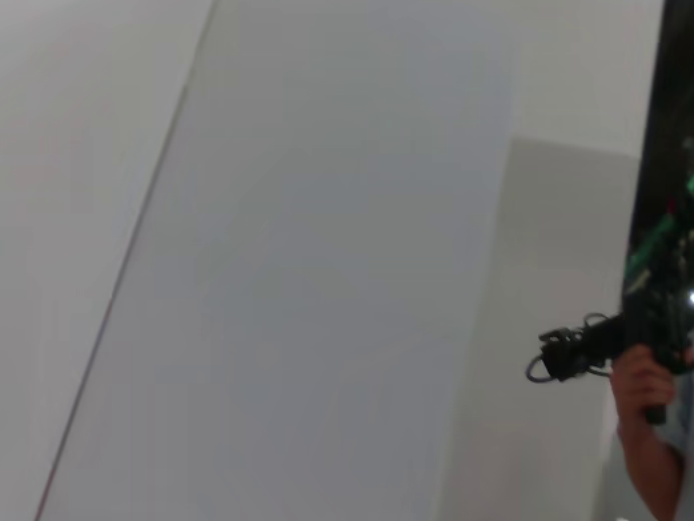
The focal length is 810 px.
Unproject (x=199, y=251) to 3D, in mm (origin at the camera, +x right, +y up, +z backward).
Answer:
(-160, 10, -881)

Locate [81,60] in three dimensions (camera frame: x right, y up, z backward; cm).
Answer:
(-23.0, 17.3, -71.8)

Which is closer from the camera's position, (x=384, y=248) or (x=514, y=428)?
(x=384, y=248)

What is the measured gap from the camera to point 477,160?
0.95 m

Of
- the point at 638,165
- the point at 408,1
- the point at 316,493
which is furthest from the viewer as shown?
the point at 638,165

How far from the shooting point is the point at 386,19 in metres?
1.00

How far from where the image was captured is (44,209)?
69.9 centimetres

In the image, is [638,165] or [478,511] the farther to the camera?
[638,165]

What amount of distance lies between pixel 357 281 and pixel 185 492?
0.28 metres

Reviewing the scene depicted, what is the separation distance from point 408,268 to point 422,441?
0.19 metres

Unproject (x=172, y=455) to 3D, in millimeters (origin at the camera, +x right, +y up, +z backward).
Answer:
(-174, -194, -808)

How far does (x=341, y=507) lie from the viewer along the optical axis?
31.80 inches

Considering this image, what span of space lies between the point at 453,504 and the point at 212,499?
40.21 inches

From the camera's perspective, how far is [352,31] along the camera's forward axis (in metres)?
0.99

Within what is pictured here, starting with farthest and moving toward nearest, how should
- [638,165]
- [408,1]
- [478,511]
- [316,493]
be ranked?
[638,165] > [478,511] > [408,1] > [316,493]

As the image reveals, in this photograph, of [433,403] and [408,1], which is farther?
[408,1]

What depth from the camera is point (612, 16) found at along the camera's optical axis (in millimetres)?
2279

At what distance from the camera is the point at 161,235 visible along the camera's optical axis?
88.2 cm

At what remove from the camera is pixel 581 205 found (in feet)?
6.50

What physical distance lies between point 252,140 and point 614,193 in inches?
51.89

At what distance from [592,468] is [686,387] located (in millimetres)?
713

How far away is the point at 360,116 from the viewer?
3.137ft

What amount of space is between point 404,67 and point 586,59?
140.4cm
